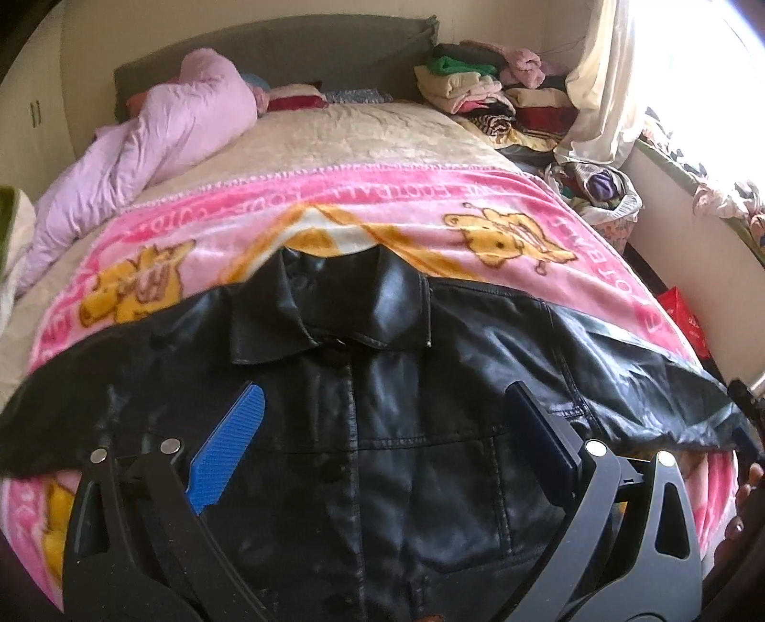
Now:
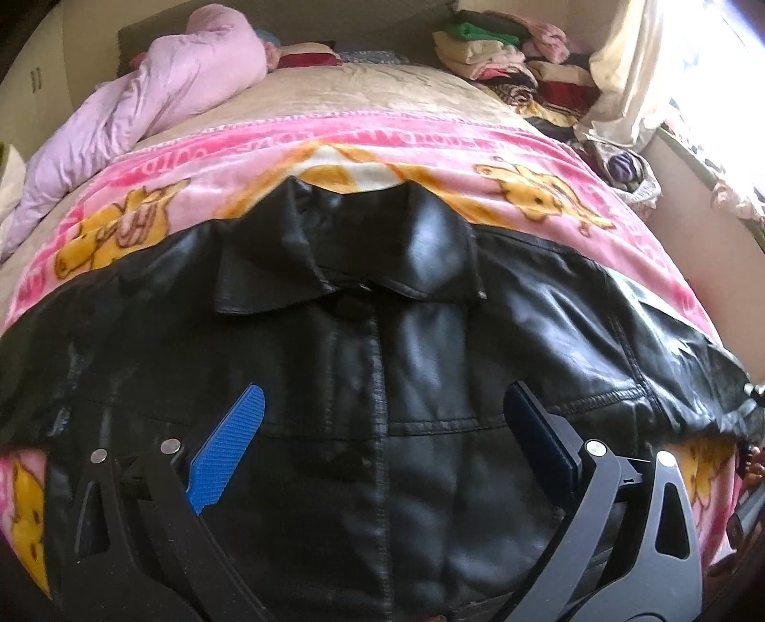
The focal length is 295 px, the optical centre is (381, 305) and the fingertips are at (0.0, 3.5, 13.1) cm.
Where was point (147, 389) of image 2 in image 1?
[178, 420]
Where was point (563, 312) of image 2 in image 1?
[506, 350]
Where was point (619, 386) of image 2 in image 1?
[556, 409]
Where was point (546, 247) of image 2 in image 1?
[498, 293]
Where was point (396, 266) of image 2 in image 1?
[365, 323]
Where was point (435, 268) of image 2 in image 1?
[395, 322]
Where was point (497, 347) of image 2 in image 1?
[445, 382]
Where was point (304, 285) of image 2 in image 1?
[296, 340]
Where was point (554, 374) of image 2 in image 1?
[493, 402]
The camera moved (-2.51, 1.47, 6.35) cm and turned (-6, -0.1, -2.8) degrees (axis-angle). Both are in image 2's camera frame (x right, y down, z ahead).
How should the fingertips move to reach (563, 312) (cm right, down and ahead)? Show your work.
Same point in image 1: (506, 350)
Lens distortion: too large to triangulate
Estimated depth ≈ 19.8 cm
Right of the camera ≈ 14.2 cm
Down from the camera ≈ 0.6 cm
From the fingertips = (right, down, depth) - fingertips = (14.2, 0.6, 19.8) - (0.0, 3.5, 13.1) = (14.2, -2.9, 6.7) cm
Is that point where the fingertips would close? no
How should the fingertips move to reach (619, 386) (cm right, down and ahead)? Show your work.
Same point in image 1: (556, 409)
Lens distortion: too large to triangulate
Estimated depth ≈ 15.5 cm
Right of the camera ≈ 17.2 cm
Down from the camera ≈ 5.9 cm
From the fingertips = (right, down, depth) - fingertips = (17.2, 5.9, 15.5) - (0.0, 3.5, 13.1) = (17.2, 2.4, 2.4) cm
Is that point where the fingertips would close? no
